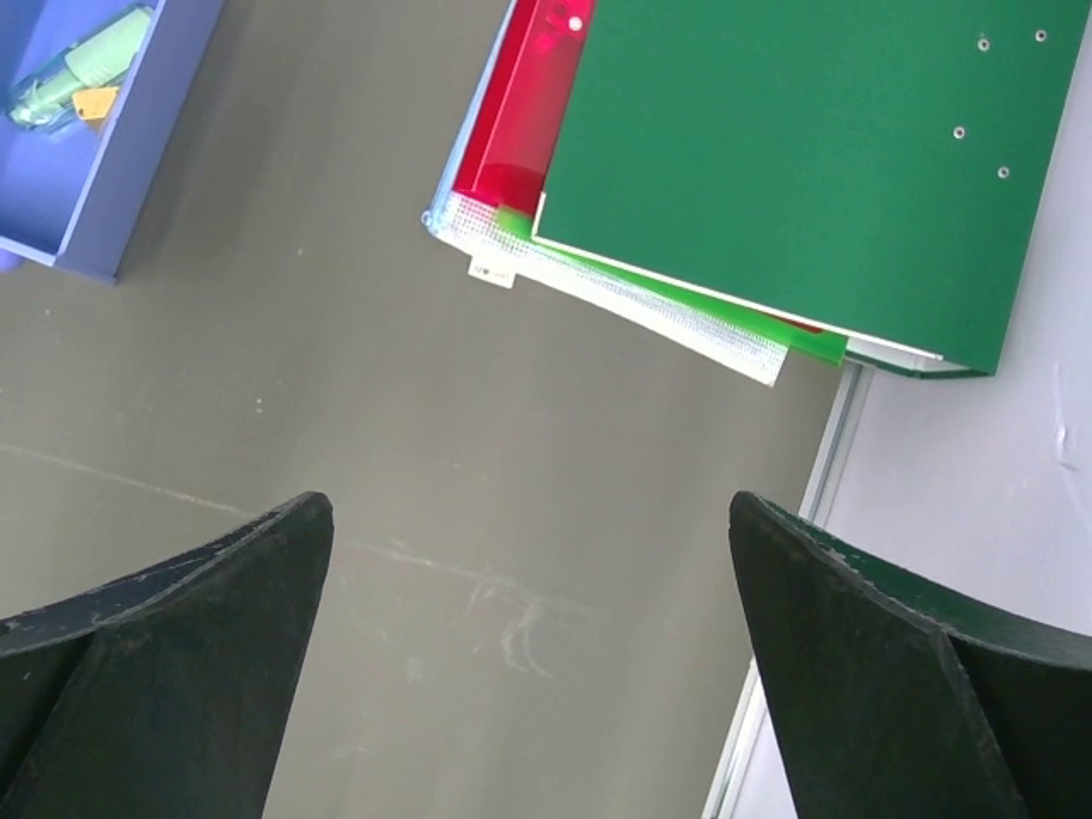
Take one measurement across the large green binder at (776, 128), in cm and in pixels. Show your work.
Real size ≈ 27.8 cm
Opposite edges: (578, 77), (1039, 196)
Size in the image = √((1039 − 578)² + (196 − 77)²) = 476 px
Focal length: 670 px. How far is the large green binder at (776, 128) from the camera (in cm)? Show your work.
Depth = focal length × real size ÷ size in the image = 670 × 27.8 ÷ 476 = 39.1 cm
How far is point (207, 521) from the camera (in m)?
0.358
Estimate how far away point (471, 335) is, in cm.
38.6
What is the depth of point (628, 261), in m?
0.376
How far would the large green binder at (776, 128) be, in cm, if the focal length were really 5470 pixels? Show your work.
Depth = focal length × real size ÷ size in the image = 5470 × 27.8 ÷ 476 = 319.5 cm
